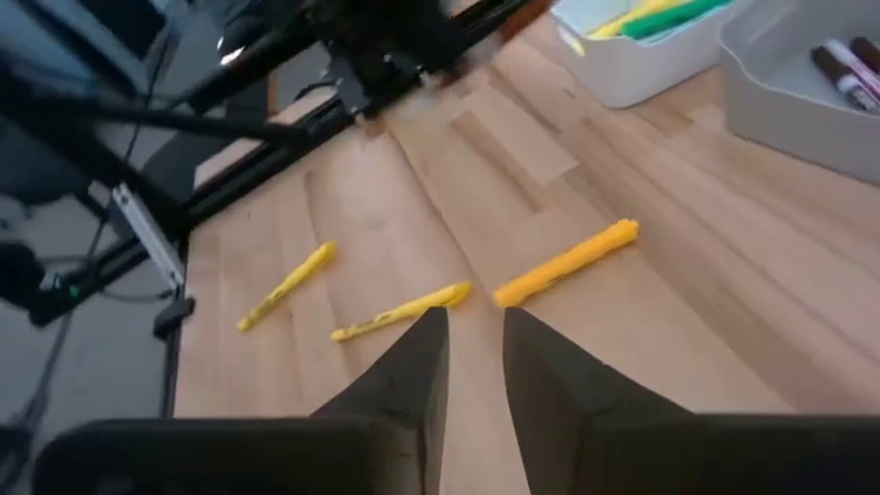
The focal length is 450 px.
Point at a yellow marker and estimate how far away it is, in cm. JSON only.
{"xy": [622, 233], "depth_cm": 33.1}
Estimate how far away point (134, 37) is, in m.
4.683
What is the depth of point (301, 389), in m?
0.390
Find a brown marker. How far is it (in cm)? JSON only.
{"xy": [839, 73], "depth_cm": 33.5}
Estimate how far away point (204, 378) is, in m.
0.454
